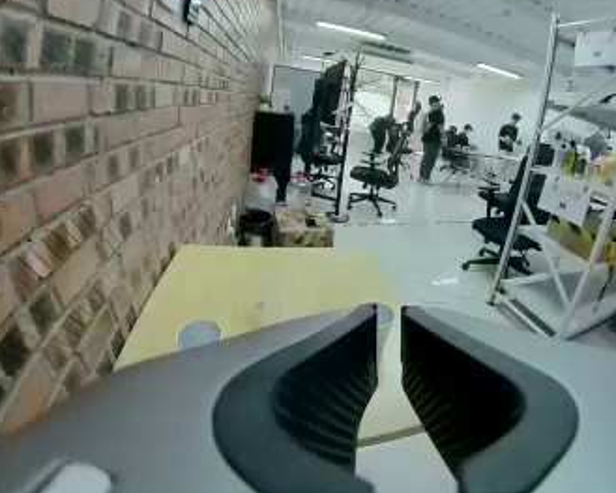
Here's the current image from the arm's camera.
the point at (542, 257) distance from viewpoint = 2.03 metres
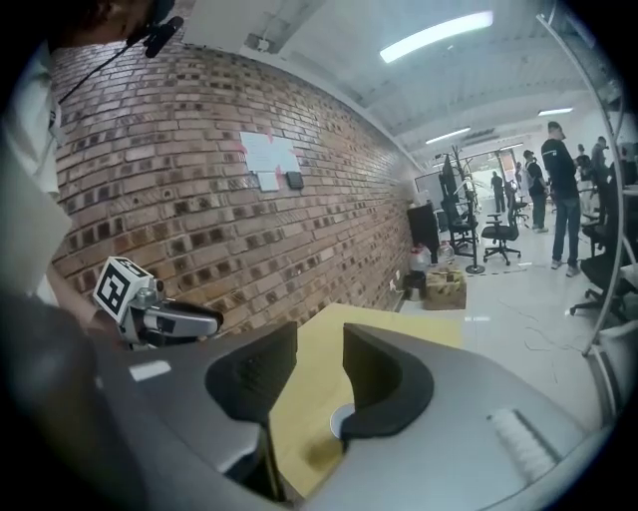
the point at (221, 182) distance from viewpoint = 0.48 metres
